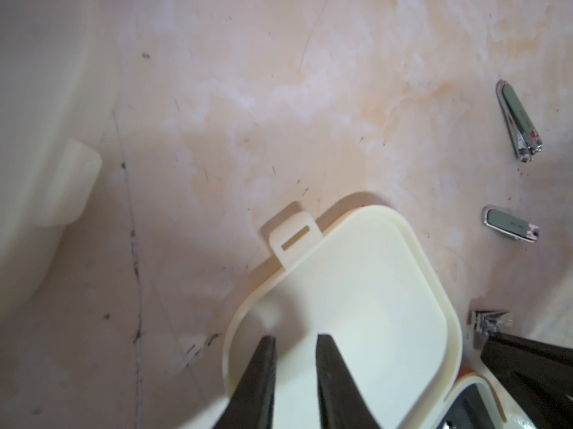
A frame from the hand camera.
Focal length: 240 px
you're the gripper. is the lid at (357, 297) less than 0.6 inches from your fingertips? no
